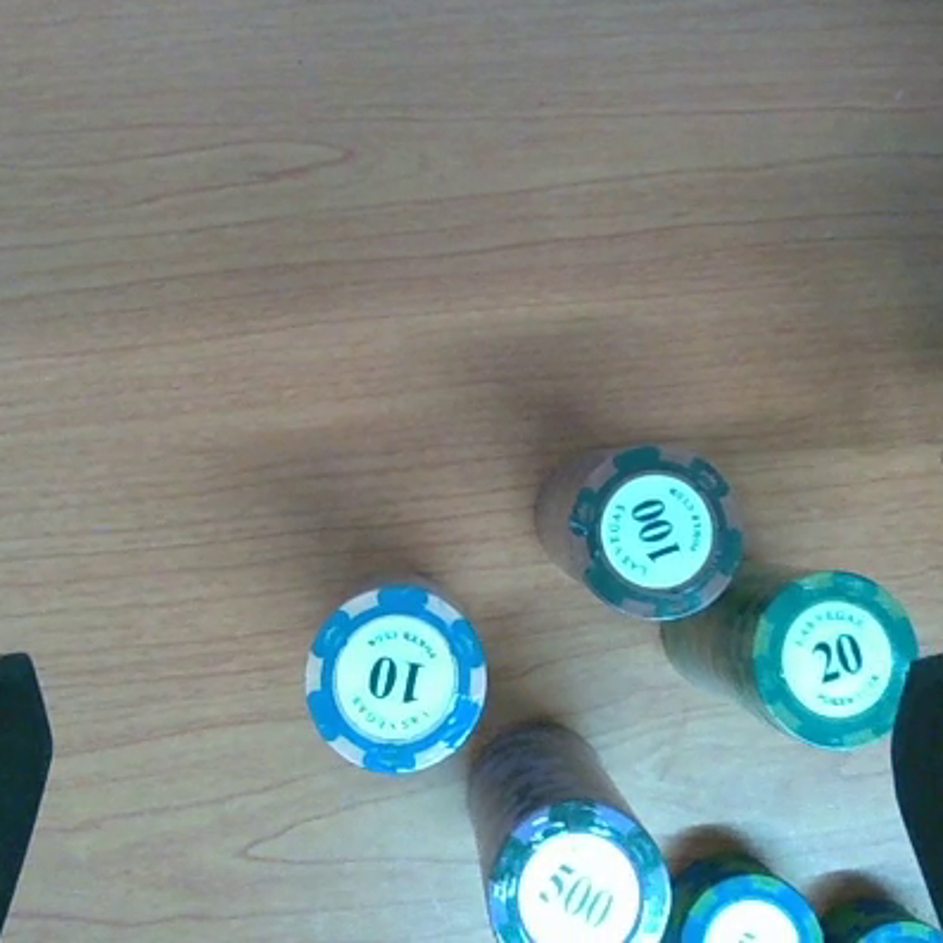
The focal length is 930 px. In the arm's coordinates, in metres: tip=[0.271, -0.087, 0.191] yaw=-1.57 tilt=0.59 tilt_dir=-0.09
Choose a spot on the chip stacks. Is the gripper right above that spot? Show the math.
Chip stacks: at (659, 530)
Spot straight below the gripper: (439, 611)
Gap right in the image: about 0.050 m
Gap up in the image: about 0.018 m
Image right, in the arm's axes = (cos(yaw), sin(yaw)) = (cos(-1.57), sin(-1.57)) = (0.001, -1.000)
Image up, in the arm's axes = (-sin(yaw), cos(yaw)) = (1.000, 0.001)
Move = gap right * image right + gap up * image up = 0.050 * (0.001, -1.000) + 0.018 * (1.000, 0.001) = (0.018, -0.050) m
Target = tip + move = (0.271, -0.087) + (0.018, -0.050) = (0.289, -0.137) m
Distance to move = sqrt(0.018^2 + (-0.050)^2) = 0.053 m
Lined up (within 0.02 m)? 0.053 >= 0.02, so no
